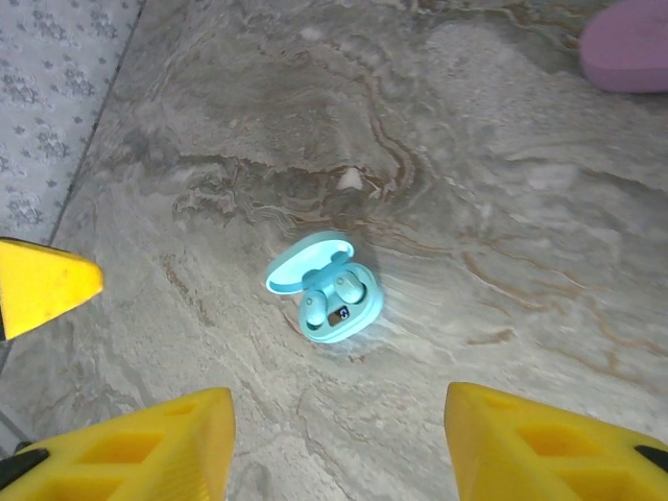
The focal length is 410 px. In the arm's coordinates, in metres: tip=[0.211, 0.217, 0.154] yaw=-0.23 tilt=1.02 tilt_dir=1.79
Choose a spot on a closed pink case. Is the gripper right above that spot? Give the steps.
Closed pink case: pixel (626, 46)
Spot straight below the gripper: (507, 418)
Error right in the picture ≈ 0.094 m
Error up in the picture ≈ 0.157 m
Picture right, in the arm's axes = (cos(yaw), sin(yaw)) = (cos(-0.23), sin(-0.23)) = (0.974, -0.228)
Picture up, in the arm's axes = (-sin(yaw), cos(yaw)) = (0.228, 0.974)
Move = error right * picture right + error up * picture up = 0.094 * (0.974, -0.228) + 0.157 * (0.228, 0.974) = (0.127, 0.131) m
Goal = tip + move = (0.211, 0.217) + (0.127, 0.131) = (0.338, 0.348) m
Distance to move = sqrt(0.127^2 + 0.131^2) = 0.182 m
Lined up (within 0.02 m)? 0.182 >= 0.02, so no
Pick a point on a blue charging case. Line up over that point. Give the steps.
Blue charging case: pixel (328, 290)
Spot straight below the gripper: (507, 418)
Error right in the picture ≈ -0.089 m
Error up in the picture ≈ 0.078 m
Picture right, in the arm's axes = (cos(yaw), sin(yaw)) = (cos(-0.23), sin(-0.23)) = (0.974, -0.228)
Picture up, in the arm's axes = (-sin(yaw), cos(yaw)) = (0.228, 0.974)
Move = error right * picture right + error up * picture up = -0.089 * (0.974, -0.228) + 0.078 * (0.228, 0.974) = (-0.069, 0.096) m
Goal = tip + move = (0.211, 0.217) + (-0.069, 0.096) = (0.142, 0.313) m
Distance to move = sqrt((-0.069)^2 + 0.096^2) = 0.118 m
Already lined up (within 0.02 m)? 0.118 >= 0.02, so no
